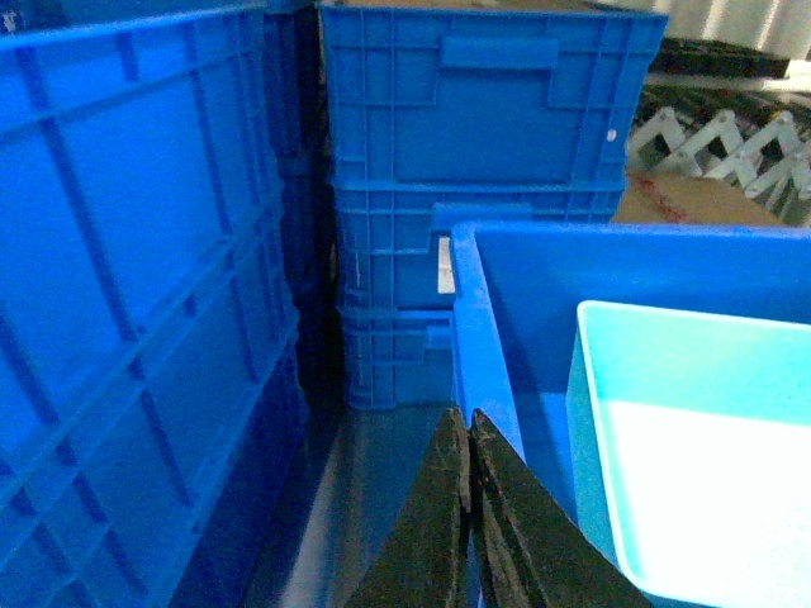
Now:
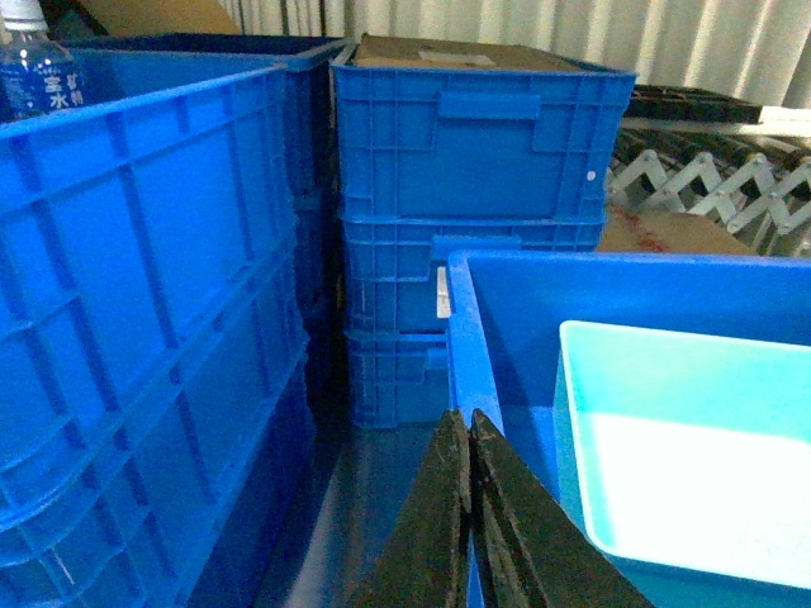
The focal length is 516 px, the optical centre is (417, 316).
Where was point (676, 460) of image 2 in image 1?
[702, 454]
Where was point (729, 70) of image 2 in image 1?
[752, 18]
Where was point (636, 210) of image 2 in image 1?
[649, 174]
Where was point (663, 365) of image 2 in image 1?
[691, 350]
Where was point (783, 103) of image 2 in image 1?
[807, 55]
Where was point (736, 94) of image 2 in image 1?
[760, 45]
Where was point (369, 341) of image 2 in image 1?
[364, 318]
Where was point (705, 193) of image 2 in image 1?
[724, 155]
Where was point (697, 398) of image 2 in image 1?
[726, 385]
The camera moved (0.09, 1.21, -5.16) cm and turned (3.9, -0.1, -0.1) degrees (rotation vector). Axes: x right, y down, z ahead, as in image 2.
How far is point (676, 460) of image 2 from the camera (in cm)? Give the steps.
In image 1: (702, 454)
Lens distortion: small
With the camera's turn undone = (702, 454) rotated by (-3.9, 0.1, 0.1) degrees = (709, 493)
Parallax in x = 709 - 676 = 33 px
Pixels from centre = 709 - 417 = 292 px
Depth = (focal length * move right - pixels from centre * move ahead) / parallax = (516 * 0.09 - 292 * (-5.16)) / 33 = (46.44 - (-1506.72)) / 33 = 1553.16 / 33 = 47.1 cm
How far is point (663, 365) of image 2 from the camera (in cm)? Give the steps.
In image 1: (691, 350)
Lens distortion: small
With the camera's turn undone = (691, 350) rotated by (-3.9, 0.1, 0.1) degrees = (694, 386)
Parallax in x = 694 - 663 = 31 px
Pixels from centre = 694 - 417 = 277 px
Depth = (focal length * move right - pixels from centre * move ahead) / parallax = (516 * 0.09 - 277 * (-5.16)) / 31 = (46.44 - (-1429.32)) / 31 = 1475.76 / 31 = 47.6 cm
